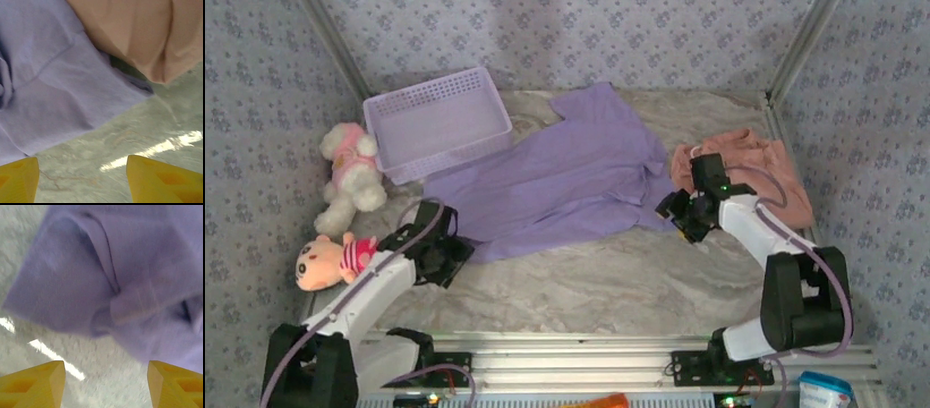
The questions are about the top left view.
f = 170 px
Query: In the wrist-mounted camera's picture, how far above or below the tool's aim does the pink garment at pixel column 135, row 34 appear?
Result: up by 0.07 meters
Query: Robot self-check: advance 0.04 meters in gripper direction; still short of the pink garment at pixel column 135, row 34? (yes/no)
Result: no
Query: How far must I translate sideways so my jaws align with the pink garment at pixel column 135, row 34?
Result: right by 0.03 meters
